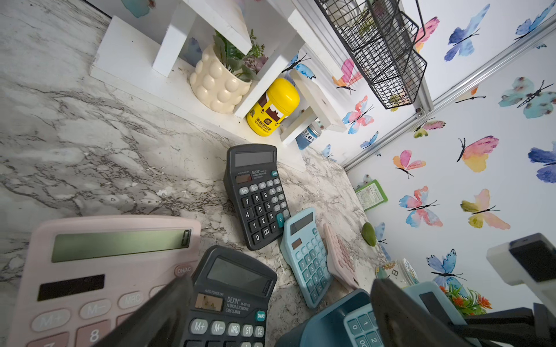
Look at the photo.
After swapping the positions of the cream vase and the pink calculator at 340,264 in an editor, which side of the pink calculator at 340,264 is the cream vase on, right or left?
right
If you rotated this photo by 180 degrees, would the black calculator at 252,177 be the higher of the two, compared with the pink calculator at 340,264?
no
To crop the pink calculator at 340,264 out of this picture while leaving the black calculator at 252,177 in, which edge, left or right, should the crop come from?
right
